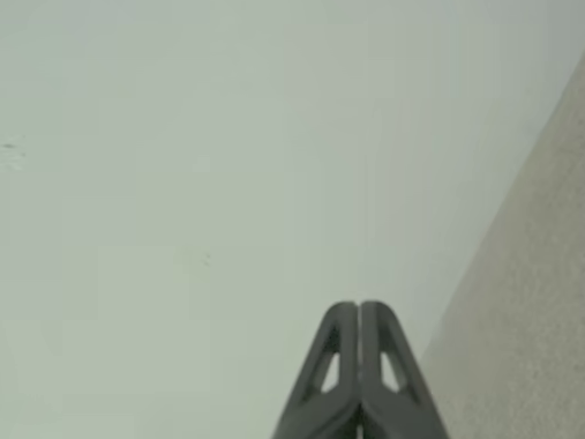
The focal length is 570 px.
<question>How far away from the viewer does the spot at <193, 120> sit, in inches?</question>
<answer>Maybe 25.4 in.</answer>
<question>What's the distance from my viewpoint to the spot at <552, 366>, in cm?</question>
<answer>27.2 cm or so.</answer>
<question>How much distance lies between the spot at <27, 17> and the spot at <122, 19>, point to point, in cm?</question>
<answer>Best guess: 10.1 cm.</answer>
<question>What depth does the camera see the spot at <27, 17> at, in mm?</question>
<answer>Estimated at 623 mm.</answer>
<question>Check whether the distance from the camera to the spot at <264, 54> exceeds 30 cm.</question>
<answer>yes</answer>
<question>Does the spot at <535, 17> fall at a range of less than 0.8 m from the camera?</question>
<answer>yes</answer>
